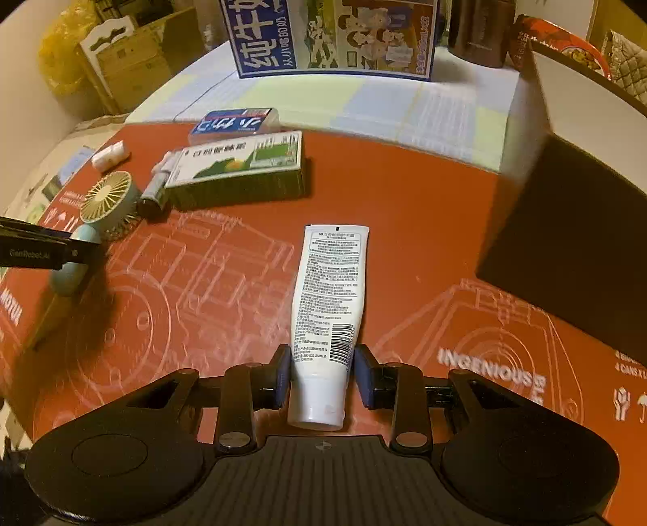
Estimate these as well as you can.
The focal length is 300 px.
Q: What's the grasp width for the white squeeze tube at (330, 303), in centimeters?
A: 3.4 centimeters
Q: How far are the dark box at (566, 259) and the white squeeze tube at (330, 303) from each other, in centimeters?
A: 13.6 centimeters
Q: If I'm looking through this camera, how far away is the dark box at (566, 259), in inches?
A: 5.0 inches
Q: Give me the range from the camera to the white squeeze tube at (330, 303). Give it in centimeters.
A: 15.5 centimeters
